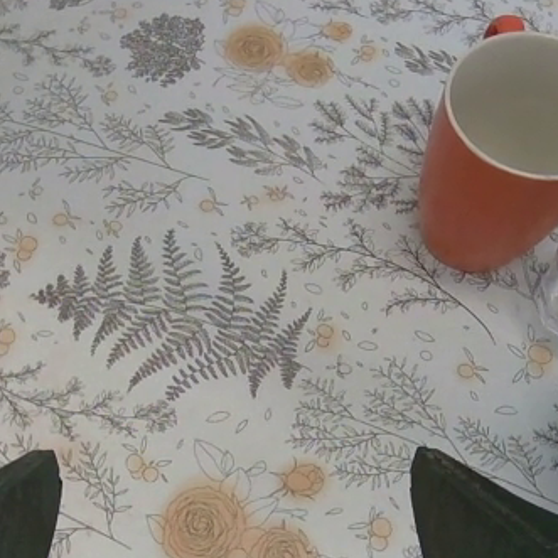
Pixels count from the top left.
> Moving the orange mug away from the photo's centre by pushing: which side is the pusher on, right or left?
A. right
B. left
B. left
> If the orange mug is the target, which direction of camera turn would correct the aim, right or left?
A. right
B. left
A. right
